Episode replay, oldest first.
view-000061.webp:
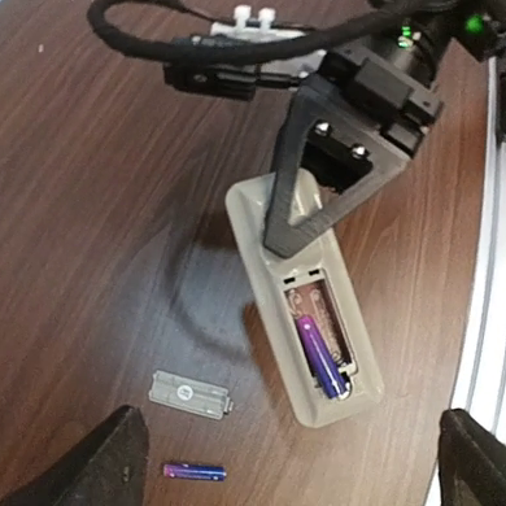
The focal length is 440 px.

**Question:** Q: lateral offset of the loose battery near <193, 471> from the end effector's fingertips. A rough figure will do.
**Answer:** left 7 centimeters

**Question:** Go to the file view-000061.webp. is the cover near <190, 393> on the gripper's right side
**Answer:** no

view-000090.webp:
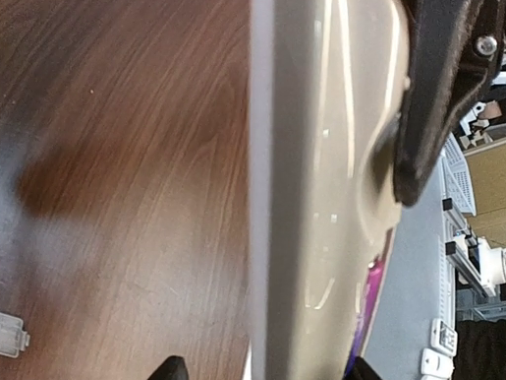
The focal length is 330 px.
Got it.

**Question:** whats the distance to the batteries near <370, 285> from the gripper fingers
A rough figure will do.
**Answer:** ~5 centimeters

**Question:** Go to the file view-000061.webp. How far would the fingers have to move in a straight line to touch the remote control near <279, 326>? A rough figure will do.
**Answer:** ~12 centimeters

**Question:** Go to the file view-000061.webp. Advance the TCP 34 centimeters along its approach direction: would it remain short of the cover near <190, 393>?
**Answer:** no

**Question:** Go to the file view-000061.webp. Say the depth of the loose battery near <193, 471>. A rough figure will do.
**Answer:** ~26 centimeters

